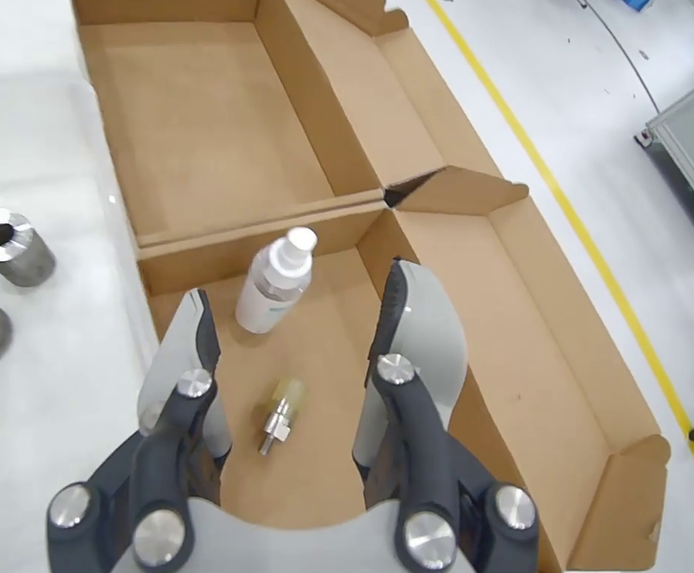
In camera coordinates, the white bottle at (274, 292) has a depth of 22 centimetres.
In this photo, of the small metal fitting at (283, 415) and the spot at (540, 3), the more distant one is the spot at (540, 3).
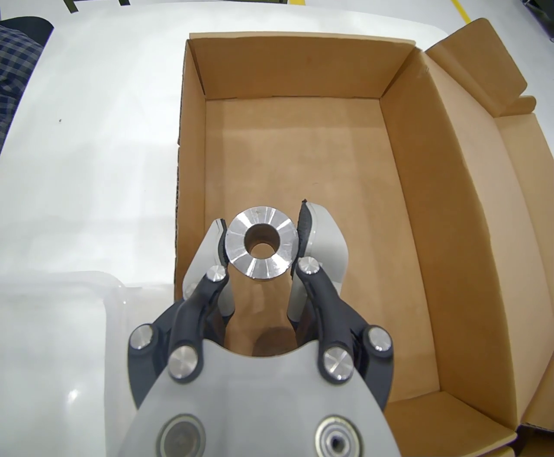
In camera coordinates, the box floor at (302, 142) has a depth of 21 centimetres.
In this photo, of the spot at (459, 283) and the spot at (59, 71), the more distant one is the spot at (59, 71).
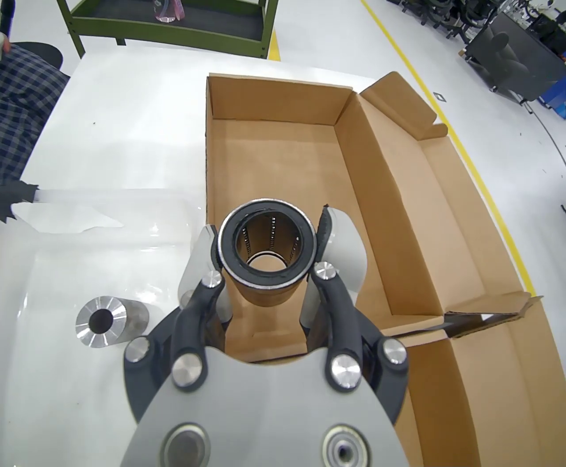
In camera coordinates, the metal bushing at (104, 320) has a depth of 16 centimetres.
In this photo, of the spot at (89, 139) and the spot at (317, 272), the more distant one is the spot at (89, 139).
